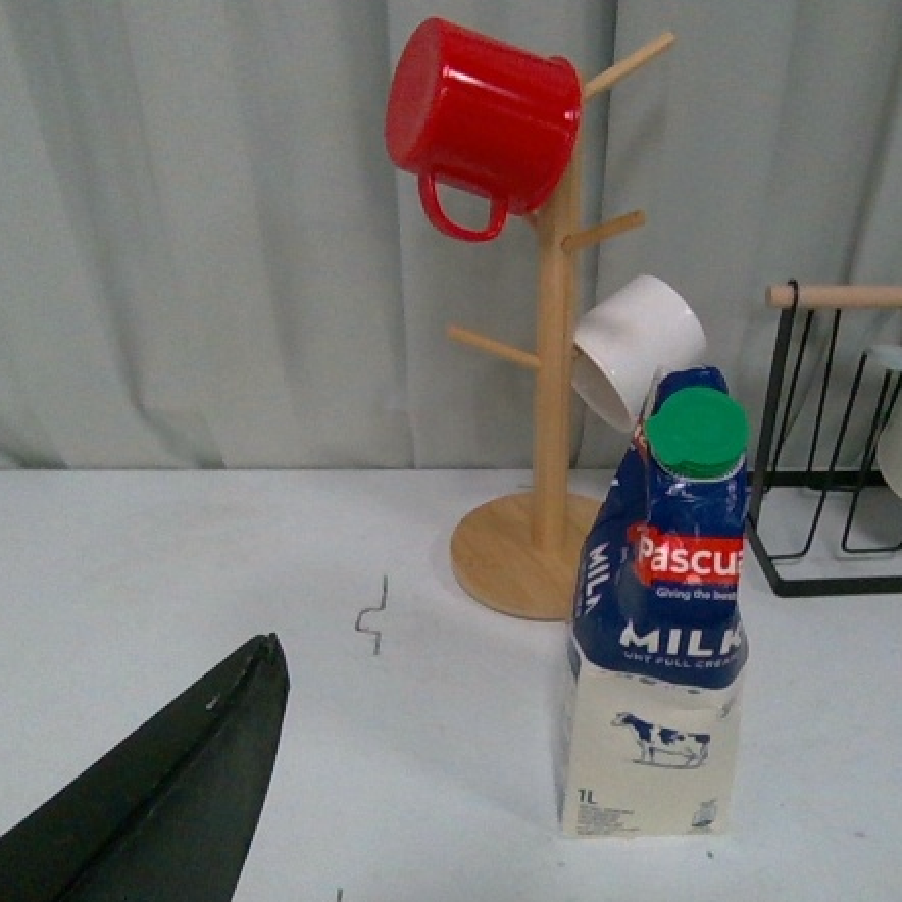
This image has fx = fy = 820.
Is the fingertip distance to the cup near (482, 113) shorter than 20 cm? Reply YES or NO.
NO
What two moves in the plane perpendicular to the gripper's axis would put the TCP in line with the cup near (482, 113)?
left: 2.9 cm, up: 2.8 cm
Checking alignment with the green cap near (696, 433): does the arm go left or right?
right
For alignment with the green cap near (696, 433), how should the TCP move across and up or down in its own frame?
right: 4.5 cm, down: 5.0 cm
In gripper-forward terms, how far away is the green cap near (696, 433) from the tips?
15.5 cm
